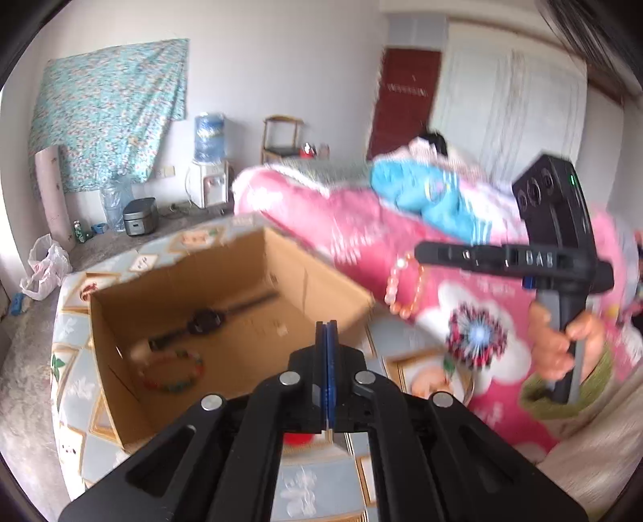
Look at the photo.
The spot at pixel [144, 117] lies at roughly 119.6 centimetres from the camera.
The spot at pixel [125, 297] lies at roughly 25.6 centimetres from the camera.
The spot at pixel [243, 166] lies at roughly 203.8 centimetres from the camera.
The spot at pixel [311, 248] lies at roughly 61.9 centimetres from the camera.
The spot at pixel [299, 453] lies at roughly 22.4 centimetres from the camera.
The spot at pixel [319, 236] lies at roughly 61.7 centimetres from the camera.
